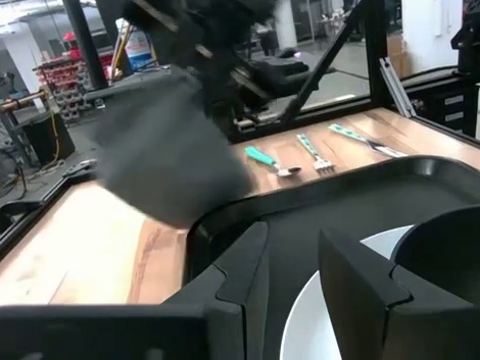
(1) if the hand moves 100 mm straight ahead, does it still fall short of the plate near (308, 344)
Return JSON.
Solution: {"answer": false}
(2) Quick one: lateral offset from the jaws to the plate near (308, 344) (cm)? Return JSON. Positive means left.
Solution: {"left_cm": -2.2}
